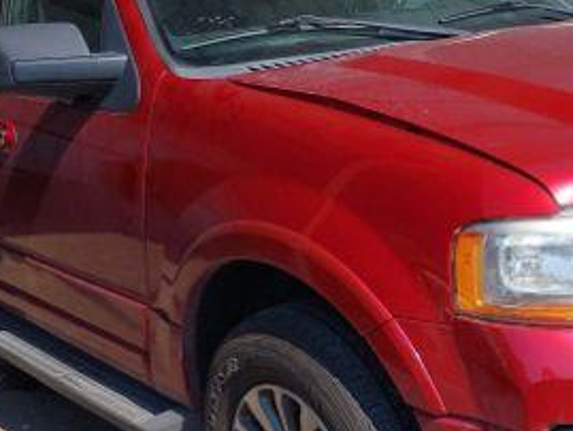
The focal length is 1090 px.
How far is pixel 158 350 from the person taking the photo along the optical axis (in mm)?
3145

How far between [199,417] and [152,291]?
381 millimetres

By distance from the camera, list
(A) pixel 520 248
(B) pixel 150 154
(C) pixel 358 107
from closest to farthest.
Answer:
(A) pixel 520 248 < (C) pixel 358 107 < (B) pixel 150 154

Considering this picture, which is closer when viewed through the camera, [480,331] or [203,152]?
[480,331]

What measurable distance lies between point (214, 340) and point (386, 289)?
0.86 metres

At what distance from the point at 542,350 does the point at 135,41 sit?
1619 millimetres

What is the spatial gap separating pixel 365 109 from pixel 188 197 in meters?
0.60

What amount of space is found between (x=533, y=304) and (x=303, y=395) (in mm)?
676

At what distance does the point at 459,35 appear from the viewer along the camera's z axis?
10.4 ft

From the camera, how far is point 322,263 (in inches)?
94.0

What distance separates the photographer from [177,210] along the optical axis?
2887mm

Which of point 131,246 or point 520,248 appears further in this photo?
point 131,246

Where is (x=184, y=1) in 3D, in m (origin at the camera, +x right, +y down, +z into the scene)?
(-0.30, -0.64, 3.26)

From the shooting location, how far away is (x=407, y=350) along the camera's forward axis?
2.24 m

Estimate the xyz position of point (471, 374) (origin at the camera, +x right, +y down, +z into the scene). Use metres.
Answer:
(0.37, 0.31, 2.14)

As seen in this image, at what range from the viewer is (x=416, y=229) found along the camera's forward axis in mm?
2222

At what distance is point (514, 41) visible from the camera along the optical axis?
299 cm

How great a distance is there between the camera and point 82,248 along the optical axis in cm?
341

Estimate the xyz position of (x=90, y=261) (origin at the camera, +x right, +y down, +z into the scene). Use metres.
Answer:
(-0.60, 0.14, 3.39)

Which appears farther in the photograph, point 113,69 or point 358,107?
point 113,69

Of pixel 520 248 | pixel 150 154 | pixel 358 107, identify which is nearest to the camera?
pixel 520 248

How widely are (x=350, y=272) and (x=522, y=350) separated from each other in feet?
1.42

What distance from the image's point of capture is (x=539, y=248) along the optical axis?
2107 millimetres
